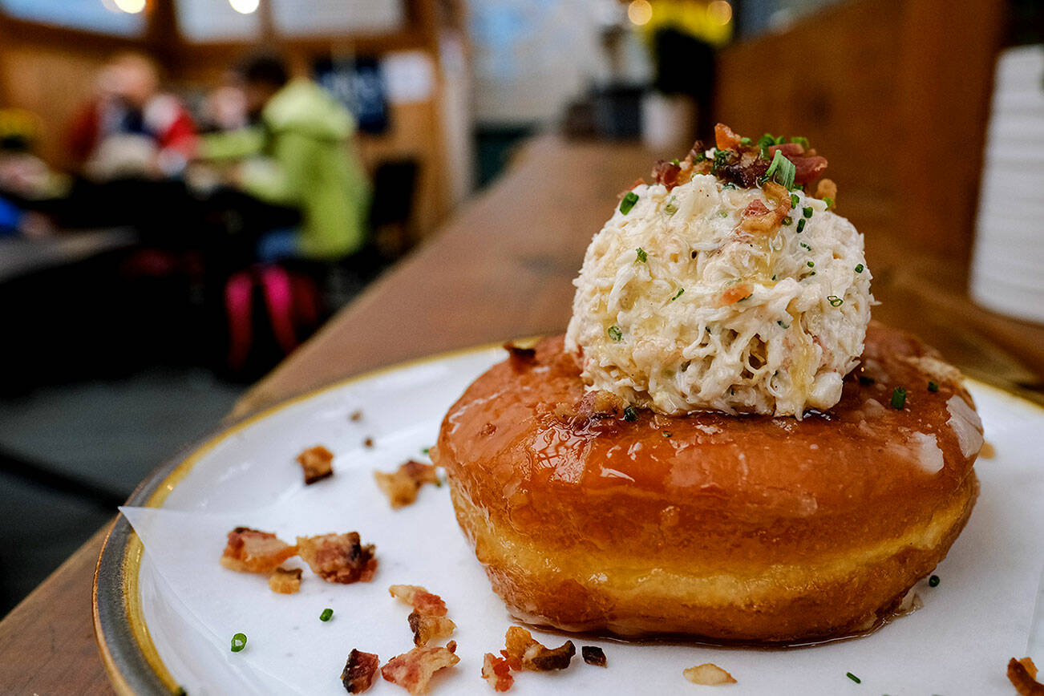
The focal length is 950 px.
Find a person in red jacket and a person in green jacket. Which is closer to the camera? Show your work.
Person in red jacket: pixel (131, 125), depth ≈ 467.8 cm
Person in green jacket: pixel (300, 161), depth ≈ 343.7 cm
Comparison: 343.7 < 467.8
Closer: person in green jacket
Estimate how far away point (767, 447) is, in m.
1.182
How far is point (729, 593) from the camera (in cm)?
118.9
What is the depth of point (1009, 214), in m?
1.594
